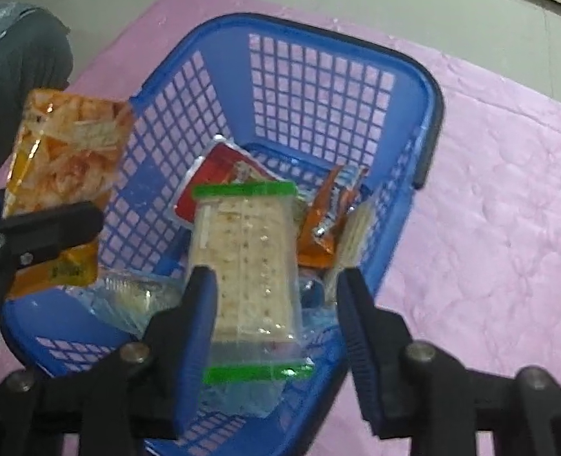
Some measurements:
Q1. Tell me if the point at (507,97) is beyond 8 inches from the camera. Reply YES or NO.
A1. YES.

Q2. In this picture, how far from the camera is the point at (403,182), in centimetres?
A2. 19.0 centimetres.

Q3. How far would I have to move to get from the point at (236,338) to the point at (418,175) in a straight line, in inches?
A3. 4.7 inches.

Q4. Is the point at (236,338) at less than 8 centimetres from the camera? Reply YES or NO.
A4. NO.

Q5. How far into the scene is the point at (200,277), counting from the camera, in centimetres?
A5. 11.1 centimetres.

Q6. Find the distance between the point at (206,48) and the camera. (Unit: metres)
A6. 0.254 metres.

